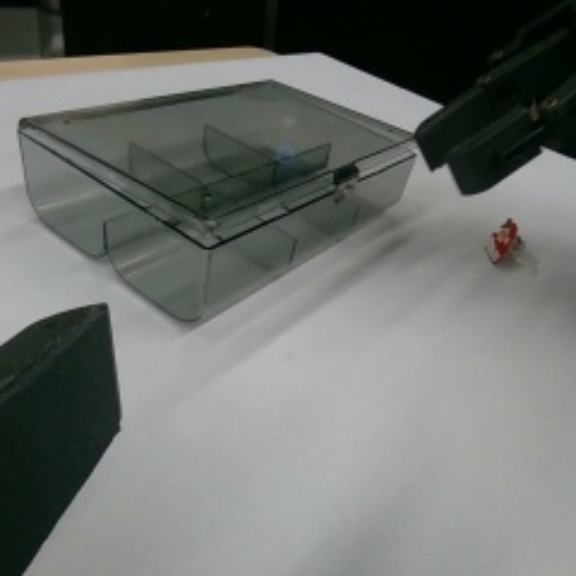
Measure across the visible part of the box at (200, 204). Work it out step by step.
Real size ≈ 19.7 cm
Endpoints: (54, 227), (408, 172)
Apparent size = √((408 − 54)² + (227 − 172)²) = 358 px
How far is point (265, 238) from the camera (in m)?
0.22
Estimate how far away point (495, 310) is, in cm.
28.8
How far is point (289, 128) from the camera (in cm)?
36.9
